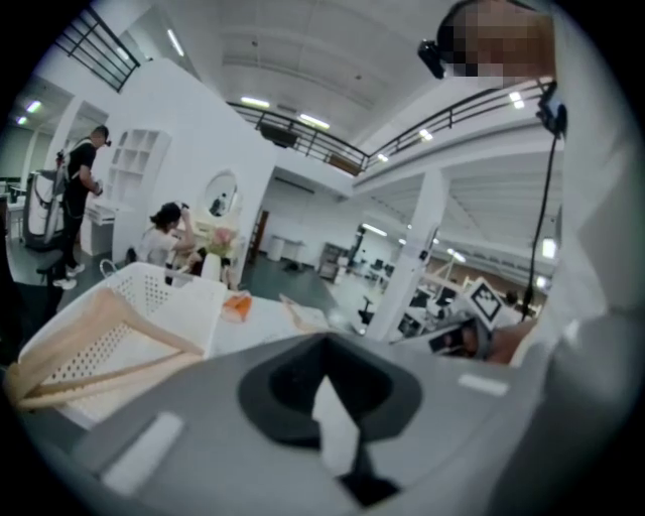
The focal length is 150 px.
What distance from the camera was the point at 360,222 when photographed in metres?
5.151

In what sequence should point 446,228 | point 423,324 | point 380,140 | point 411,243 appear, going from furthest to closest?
1. point 380,140
2. point 446,228
3. point 411,243
4. point 423,324

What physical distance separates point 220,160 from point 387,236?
5853mm

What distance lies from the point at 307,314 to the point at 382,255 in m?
5.730

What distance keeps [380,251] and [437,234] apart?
170.72 inches

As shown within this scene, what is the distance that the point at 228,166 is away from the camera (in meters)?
1.624

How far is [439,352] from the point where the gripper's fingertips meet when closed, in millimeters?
167

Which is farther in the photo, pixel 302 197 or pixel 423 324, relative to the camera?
pixel 302 197

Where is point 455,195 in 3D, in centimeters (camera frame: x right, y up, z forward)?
(223.1, 108.9, 200.0)

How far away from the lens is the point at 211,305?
0.326 metres

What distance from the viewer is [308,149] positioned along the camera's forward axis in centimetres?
326.6

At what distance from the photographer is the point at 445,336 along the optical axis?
15.9 centimetres

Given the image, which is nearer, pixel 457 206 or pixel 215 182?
pixel 215 182

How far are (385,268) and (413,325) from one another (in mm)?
3856

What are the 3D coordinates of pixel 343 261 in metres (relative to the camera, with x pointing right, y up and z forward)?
(0.638, -0.102, 5.112)

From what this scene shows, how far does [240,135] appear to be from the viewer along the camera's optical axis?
1.550 m

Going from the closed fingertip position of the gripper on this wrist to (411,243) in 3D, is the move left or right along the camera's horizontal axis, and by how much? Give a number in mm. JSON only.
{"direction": "right", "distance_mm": 972}

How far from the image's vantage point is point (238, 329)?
1.545ft

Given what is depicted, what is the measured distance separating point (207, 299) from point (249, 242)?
1936mm

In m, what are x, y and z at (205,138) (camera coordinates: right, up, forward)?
(-1.619, 1.633, 1.404)

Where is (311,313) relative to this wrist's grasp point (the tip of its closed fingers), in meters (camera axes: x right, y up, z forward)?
(-0.073, -0.235, 0.648)

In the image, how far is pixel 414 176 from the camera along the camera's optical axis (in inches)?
68.32

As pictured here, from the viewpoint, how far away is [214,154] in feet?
4.966

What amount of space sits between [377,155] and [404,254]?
11.025ft

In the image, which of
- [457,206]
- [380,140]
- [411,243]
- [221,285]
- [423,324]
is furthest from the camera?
[380,140]

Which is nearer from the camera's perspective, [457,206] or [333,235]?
[457,206]

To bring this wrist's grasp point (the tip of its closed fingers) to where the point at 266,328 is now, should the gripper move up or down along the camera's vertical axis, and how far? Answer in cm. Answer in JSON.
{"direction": "down", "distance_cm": 21.8}
